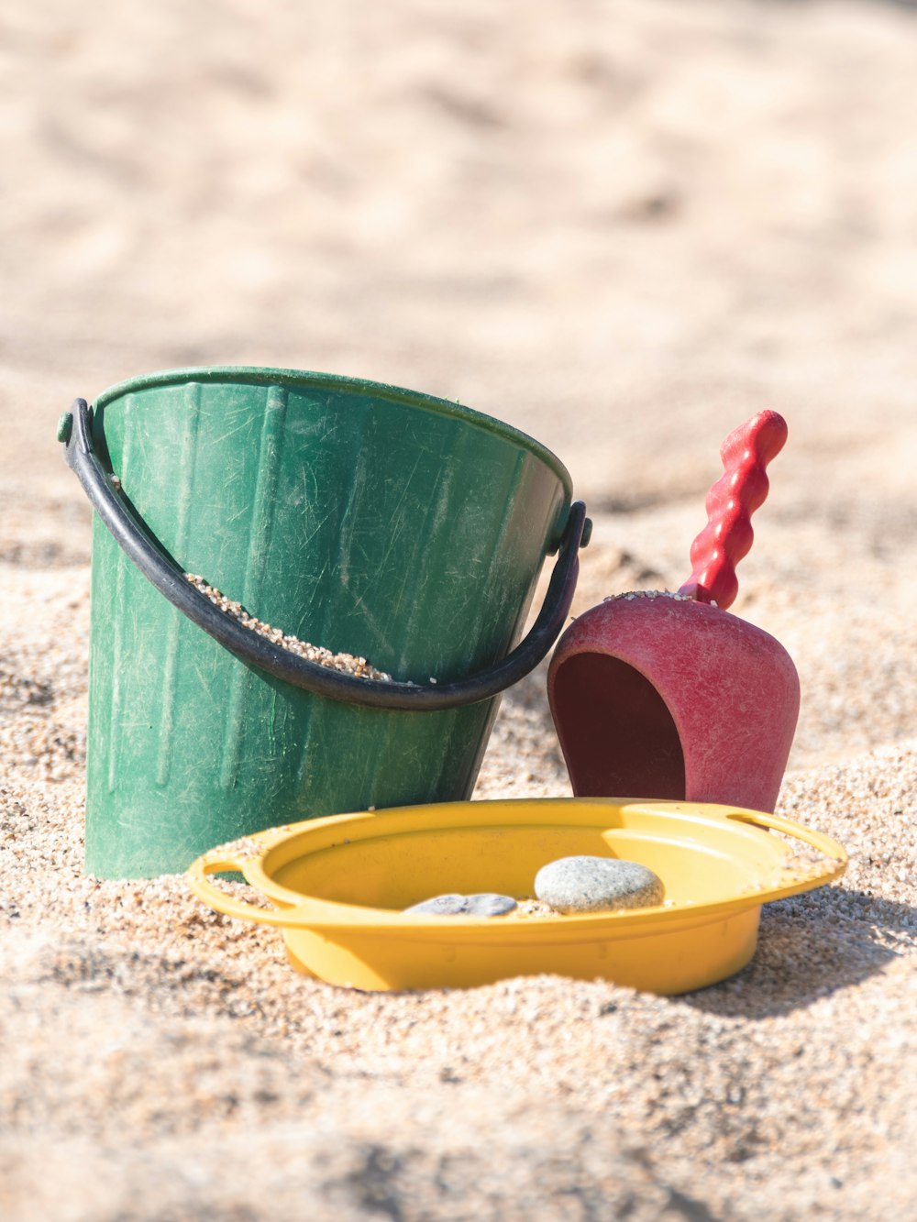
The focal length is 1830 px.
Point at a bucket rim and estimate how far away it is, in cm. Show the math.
Position in the image: (339, 384)
Edge pixels: (97, 395), (567, 468)
Apparent size = sqrt((567 - 97)^2 + (468 - 395)^2) = 476 px
Actual size ≈ 17.0 cm
Distance = focal length * actual size / apparent size = 1830 * 17.0 / 476 = 65.4 cm
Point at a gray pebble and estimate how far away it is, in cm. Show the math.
Position in the image: (597, 885)
Edge pixels: (535, 883), (663, 887)
Apparent size = sqrt((663 - 535)^2 + (887 - 883)^2) = 128 px
Actual size ≈ 4.5 cm
Distance = focal length * actual size / apparent size = 1830 * 4.5 / 128 = 64.3 cm
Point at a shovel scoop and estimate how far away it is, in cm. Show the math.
Position in the image: (684, 668)
Edge pixels: (644, 797), (765, 412)
Apparent size = sqrt((765 - 644)^2 + (797 - 412)^2) = 404 px
Actual size ≈ 16.0 cm
Distance = focal length * actual size / apparent size = 1830 * 16.0 / 404 = 72.5 cm
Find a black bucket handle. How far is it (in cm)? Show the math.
Position in the image: (285, 659)
Edge pixels: (69, 465), (531, 670)
Apparent size = sqrt((531 - 69)^2 + (670 - 465)^2) = 505 px
Actual size ≈ 18.3 cm
Distance = focal length * actual size / apparent size = 1830 * 18.3 / 505 = 66.3 cm
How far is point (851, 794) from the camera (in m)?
0.818
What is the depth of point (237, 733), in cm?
66.0
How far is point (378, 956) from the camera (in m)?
0.587
